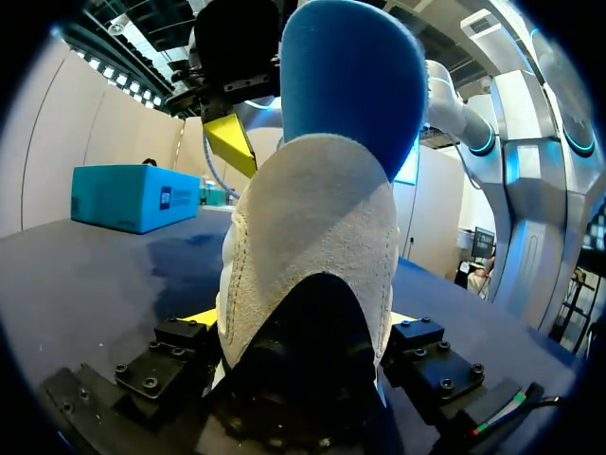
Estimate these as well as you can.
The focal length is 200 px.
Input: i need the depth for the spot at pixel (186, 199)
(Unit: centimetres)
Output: The spot at pixel (186, 199) has a depth from the camera of 54.0 cm.
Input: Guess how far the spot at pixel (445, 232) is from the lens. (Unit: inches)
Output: The spot at pixel (445, 232) appears at a camera distance of 85.9 in.
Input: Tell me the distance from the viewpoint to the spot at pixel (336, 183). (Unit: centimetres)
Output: The distance between the lens and the spot at pixel (336, 183) is 6.7 cm.
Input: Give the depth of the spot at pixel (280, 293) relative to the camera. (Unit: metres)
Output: The spot at pixel (280, 293) lies at roughly 0.064 m from the camera.
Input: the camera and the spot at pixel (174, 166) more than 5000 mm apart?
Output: no
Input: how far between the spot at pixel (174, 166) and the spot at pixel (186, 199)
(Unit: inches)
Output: The spot at pixel (174, 166) and the spot at pixel (186, 199) sit about 95.6 in from each other.
